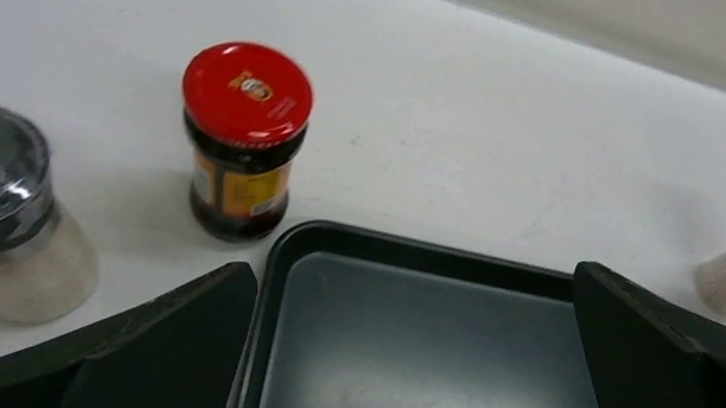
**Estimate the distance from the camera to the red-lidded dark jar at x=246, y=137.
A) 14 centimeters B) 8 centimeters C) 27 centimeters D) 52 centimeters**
C

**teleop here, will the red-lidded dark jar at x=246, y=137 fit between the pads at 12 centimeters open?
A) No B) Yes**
B

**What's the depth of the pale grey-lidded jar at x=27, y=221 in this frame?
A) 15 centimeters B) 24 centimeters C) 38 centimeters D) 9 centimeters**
B

